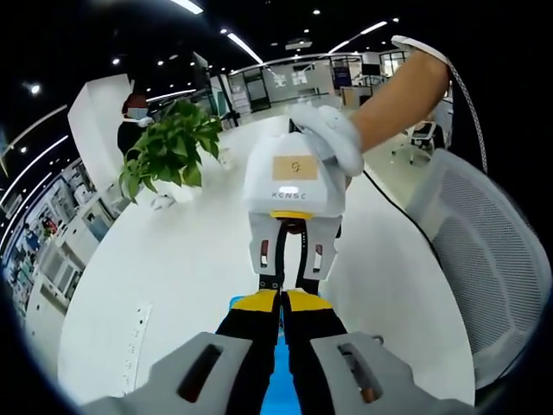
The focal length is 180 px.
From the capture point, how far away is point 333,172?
0.377 feet

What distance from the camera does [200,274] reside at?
1.098 feet

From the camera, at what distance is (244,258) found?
13.72 inches

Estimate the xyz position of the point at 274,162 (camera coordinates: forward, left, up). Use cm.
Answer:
(10.4, 0.4, 2.7)

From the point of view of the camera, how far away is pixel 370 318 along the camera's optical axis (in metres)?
0.202

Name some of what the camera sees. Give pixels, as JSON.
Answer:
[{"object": "mesh chair", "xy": [492, 259]}]

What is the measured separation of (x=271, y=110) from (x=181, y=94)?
3.158 meters

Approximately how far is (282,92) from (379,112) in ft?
21.478

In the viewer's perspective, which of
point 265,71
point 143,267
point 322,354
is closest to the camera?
point 322,354

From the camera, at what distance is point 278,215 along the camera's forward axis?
0.110 m

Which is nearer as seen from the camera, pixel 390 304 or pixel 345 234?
pixel 390 304

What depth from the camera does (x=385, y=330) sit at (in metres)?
0.179

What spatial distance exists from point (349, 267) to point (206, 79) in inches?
73.84

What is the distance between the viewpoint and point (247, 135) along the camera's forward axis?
45.72 inches

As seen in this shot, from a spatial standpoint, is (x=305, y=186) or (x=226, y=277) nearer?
(x=305, y=186)

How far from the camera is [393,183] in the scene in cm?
157.2

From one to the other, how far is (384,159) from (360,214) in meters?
2.053

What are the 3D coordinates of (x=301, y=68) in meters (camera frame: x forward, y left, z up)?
(4.842, -0.699, 4.694)
